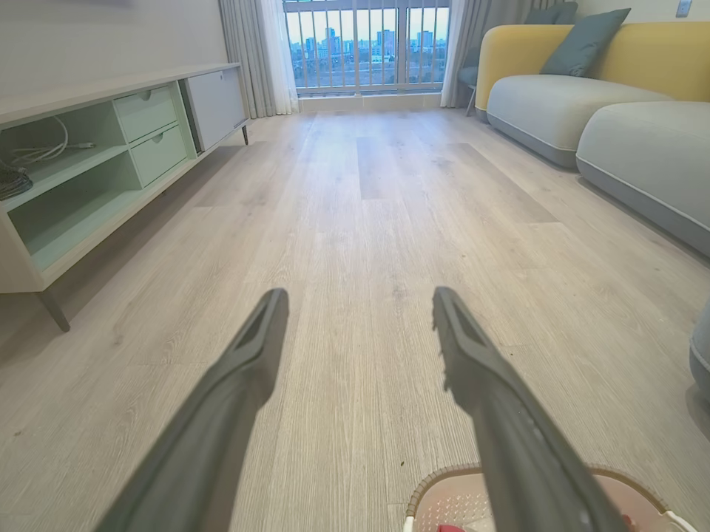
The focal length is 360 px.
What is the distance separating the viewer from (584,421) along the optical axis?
0.648 metres

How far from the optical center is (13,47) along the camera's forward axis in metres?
1.171

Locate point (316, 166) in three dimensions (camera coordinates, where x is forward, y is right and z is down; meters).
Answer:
(2.112, -0.227, -0.587)

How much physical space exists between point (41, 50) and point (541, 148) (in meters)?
2.282

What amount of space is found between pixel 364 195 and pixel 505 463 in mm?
1660

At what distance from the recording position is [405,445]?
64.2cm

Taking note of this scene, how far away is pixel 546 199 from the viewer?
5.027 ft

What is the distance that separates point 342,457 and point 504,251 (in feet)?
2.757

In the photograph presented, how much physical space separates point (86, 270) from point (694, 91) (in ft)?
8.820

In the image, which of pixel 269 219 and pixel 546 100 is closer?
pixel 269 219

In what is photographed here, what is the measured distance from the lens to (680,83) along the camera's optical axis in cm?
163.9

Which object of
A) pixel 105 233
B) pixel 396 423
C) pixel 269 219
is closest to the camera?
pixel 396 423

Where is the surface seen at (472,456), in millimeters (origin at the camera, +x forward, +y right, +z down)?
(614, 199, 326)

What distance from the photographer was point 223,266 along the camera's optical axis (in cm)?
120.1

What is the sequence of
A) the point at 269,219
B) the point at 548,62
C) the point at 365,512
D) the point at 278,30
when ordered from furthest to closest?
the point at 278,30 → the point at 548,62 → the point at 269,219 → the point at 365,512

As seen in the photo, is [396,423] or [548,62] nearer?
[396,423]

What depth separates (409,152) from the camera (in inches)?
89.92

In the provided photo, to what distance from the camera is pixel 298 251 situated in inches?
49.30

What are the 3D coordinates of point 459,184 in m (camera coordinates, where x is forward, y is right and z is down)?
(1.741, 0.510, -0.403)

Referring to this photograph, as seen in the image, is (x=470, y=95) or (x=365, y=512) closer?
(x=365, y=512)

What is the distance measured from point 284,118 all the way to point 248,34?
2.624 ft

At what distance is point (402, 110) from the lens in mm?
3616

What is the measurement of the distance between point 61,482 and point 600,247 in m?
1.492
